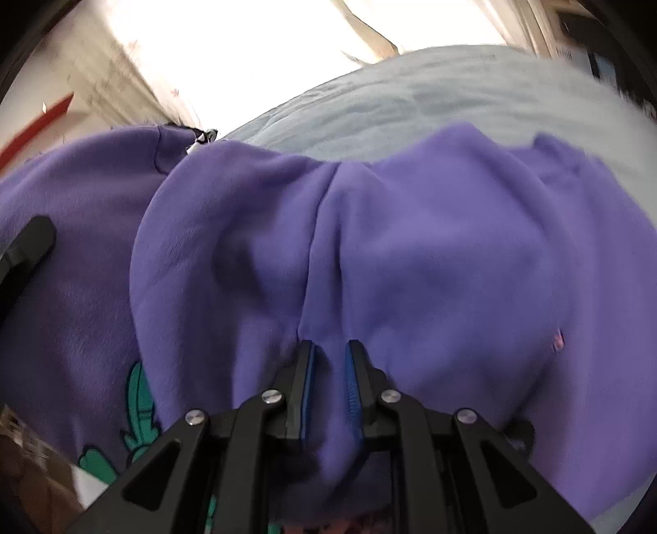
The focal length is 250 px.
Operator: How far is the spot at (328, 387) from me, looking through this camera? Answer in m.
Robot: Around 0.110 m.
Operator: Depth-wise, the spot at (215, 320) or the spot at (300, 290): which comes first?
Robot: It's the spot at (215, 320).
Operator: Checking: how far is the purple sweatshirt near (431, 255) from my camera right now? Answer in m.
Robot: Around 0.108 m.
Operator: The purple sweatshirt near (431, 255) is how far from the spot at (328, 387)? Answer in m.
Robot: About 0.078 m apart.
